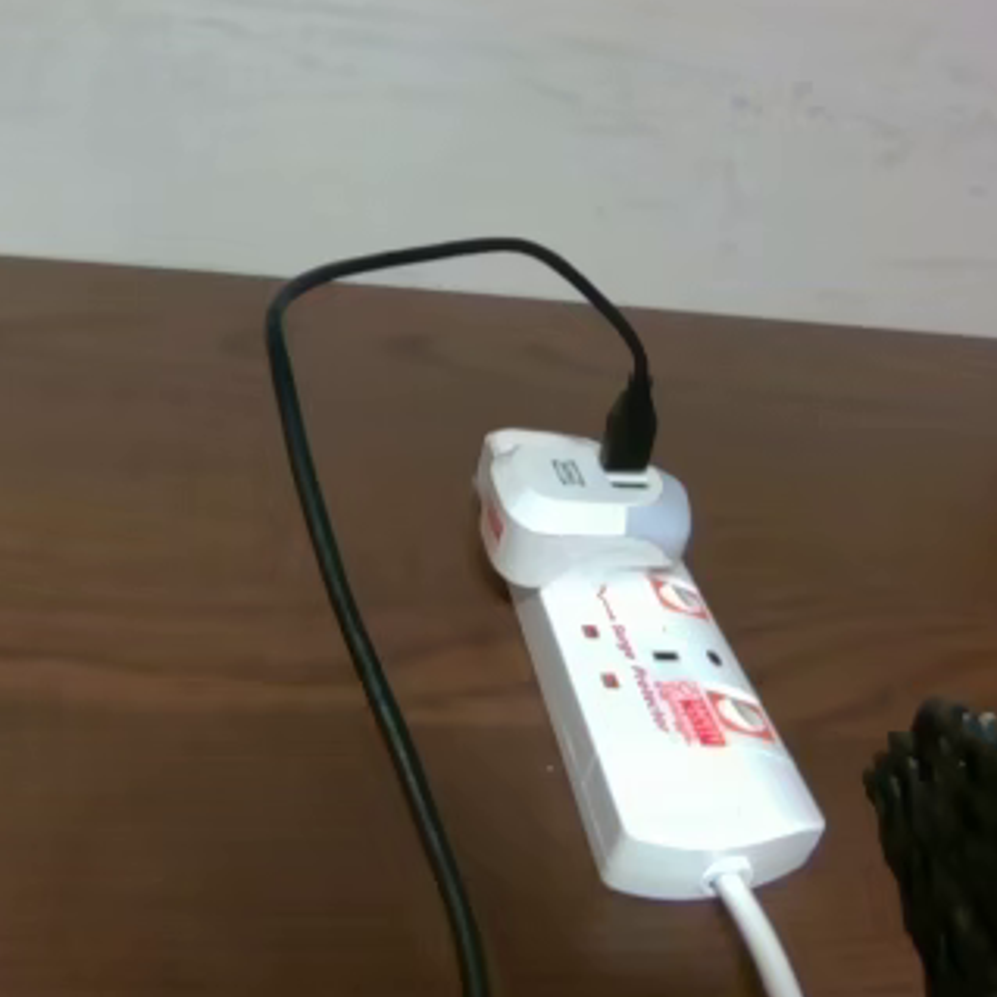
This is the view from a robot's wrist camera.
- camera depth of the white adapter located at column 698, row 807: 27.6 cm.
- the white adapter located at column 698, row 807 length estimate: 15.8 cm.
